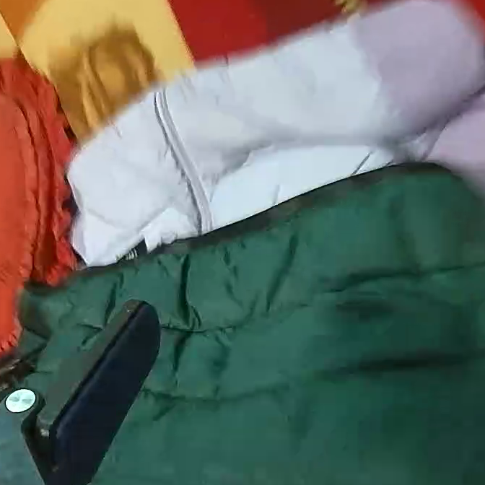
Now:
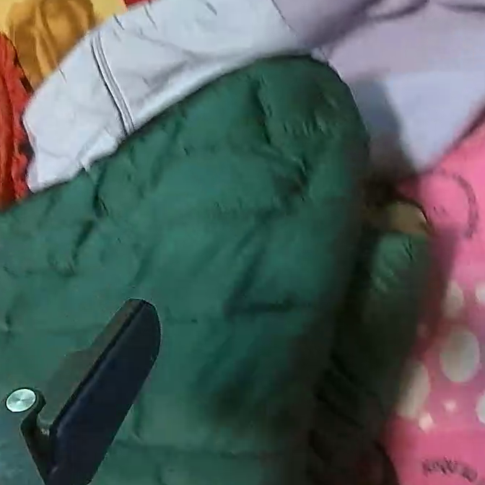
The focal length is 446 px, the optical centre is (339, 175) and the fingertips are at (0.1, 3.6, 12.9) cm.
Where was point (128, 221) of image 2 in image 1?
[230, 340]
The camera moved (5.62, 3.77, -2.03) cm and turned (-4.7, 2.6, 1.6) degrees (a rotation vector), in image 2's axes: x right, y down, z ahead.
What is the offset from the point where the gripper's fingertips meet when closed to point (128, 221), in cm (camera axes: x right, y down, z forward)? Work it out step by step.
Match in image 1: (230, 340)
Lens distortion: too large to triangulate
Depth by eye ≈ 18.9 cm
Right of the camera ≈ -9.7 cm
Down from the camera ≈ 2.1 cm
From the fingertips = (right, down, depth) − fingertips = (-9.7, 2.1, 18.9) − (0.1, 3.6, 12.9) = (-9.8, -1.5, 6.0) cm
Between the fingers? no
